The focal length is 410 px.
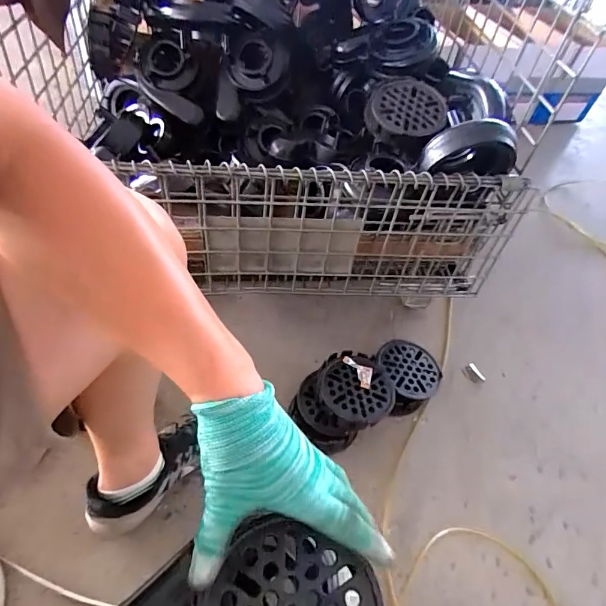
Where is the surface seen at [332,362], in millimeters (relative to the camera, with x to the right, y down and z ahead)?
(54, 111, 762)

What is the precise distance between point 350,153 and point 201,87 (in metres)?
0.35

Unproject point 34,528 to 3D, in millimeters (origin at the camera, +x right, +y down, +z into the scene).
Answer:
(-413, 347, 632)

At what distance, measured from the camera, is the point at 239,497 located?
296 mm

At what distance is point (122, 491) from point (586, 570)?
733mm

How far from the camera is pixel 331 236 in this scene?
25.81 inches

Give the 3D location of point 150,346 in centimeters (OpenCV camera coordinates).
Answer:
(-11.2, 3.2, 30.2)

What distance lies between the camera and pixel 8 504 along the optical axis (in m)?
0.64

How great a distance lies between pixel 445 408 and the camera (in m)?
0.81

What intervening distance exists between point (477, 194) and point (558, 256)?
1.575ft

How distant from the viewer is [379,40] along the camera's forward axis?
2.609ft

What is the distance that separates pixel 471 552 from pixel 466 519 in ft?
0.15

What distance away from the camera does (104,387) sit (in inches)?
18.93

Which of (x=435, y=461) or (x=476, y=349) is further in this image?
(x=476, y=349)

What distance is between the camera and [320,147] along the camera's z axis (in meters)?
0.83

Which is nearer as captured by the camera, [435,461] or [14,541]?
[14,541]

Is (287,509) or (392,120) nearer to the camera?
(287,509)

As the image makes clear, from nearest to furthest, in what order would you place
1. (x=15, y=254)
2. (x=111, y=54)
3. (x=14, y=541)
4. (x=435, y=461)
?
1. (x=15, y=254)
2. (x=14, y=541)
3. (x=435, y=461)
4. (x=111, y=54)

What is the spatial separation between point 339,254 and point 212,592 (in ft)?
1.63

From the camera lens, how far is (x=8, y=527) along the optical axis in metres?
0.62

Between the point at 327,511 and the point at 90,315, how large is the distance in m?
0.22

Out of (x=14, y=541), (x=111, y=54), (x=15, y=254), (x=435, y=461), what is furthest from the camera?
(x=111, y=54)

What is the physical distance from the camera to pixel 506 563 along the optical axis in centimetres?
66.2
